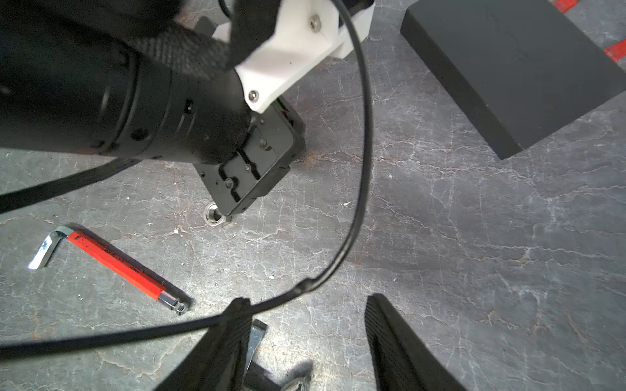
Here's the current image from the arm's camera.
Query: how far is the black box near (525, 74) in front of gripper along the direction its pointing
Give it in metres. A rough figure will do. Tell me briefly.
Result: The black box: 0.14 m.
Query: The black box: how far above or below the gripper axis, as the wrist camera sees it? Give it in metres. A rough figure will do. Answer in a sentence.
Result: Jog 0.09 m up.
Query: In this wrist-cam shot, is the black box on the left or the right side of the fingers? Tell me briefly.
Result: Going by the photo, right.
